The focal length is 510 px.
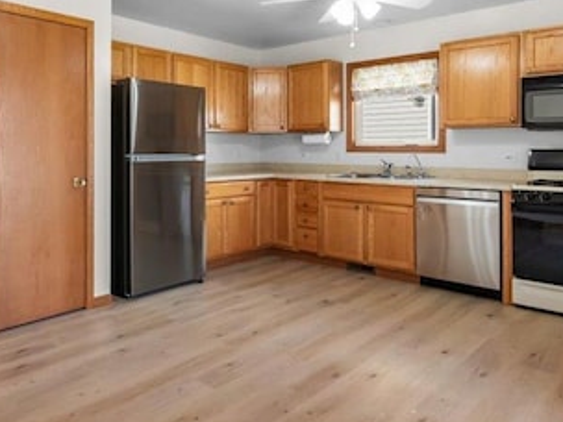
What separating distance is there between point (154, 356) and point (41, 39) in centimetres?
223

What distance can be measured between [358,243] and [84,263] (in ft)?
8.78

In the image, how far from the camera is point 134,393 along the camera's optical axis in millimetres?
2555

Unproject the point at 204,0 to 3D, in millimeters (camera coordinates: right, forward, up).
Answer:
(-676, 4224, 1840)

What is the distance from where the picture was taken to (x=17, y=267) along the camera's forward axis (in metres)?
3.21

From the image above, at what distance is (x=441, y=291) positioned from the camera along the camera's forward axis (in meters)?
4.76

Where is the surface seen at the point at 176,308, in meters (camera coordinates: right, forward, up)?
(-0.82, 3.88, -0.73)

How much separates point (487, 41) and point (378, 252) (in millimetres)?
2097

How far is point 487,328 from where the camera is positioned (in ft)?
12.8

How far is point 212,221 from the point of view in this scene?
5.06 meters

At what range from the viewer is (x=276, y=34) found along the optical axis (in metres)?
5.59

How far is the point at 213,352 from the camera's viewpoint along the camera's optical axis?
123 inches

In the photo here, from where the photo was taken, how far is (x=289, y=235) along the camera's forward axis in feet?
18.8

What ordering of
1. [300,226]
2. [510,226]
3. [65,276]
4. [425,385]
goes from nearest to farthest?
[425,385] < [65,276] < [510,226] < [300,226]

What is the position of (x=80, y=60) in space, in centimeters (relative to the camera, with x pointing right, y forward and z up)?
(-149, 347, 112)

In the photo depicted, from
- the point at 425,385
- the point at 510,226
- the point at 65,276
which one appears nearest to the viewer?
the point at 425,385

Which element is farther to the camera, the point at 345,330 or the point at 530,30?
the point at 530,30

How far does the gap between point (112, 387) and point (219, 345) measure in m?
0.80

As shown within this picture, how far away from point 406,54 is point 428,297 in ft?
8.08

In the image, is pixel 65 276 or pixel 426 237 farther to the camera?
pixel 426 237

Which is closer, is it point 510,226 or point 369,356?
point 369,356

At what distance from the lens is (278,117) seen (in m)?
5.93

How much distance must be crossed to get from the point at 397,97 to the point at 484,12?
3.63 feet
